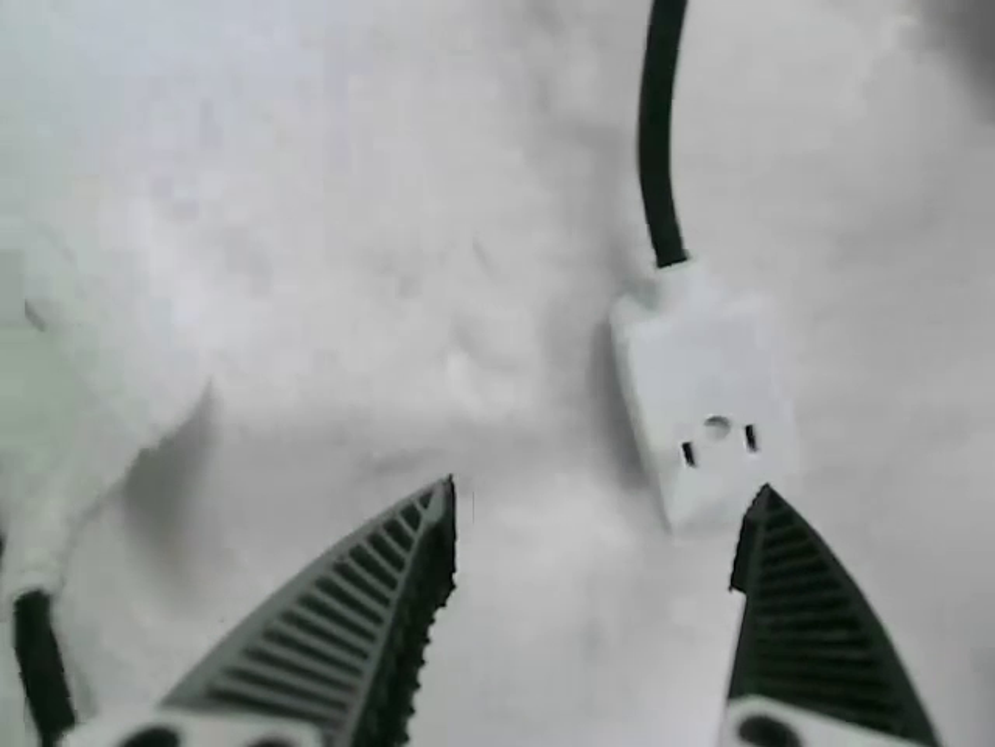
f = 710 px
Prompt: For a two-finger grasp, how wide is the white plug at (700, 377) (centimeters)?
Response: Approx. 3.0 centimetres

